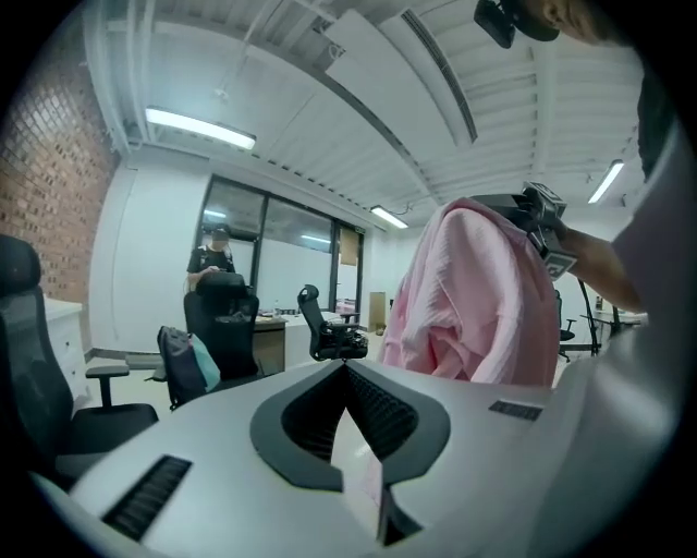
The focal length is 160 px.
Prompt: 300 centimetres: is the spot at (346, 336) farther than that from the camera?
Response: No.

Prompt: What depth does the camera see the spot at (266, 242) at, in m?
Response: Close to 2.603 metres.

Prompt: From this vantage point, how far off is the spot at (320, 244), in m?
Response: I'd estimate 3.445 metres.

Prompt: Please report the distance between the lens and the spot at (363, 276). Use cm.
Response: Roughly 429.9 centimetres.

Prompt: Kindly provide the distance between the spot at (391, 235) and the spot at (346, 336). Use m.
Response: The distance is about 3.674 metres.

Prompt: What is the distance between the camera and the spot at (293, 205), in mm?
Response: 2946 millimetres, roughly.

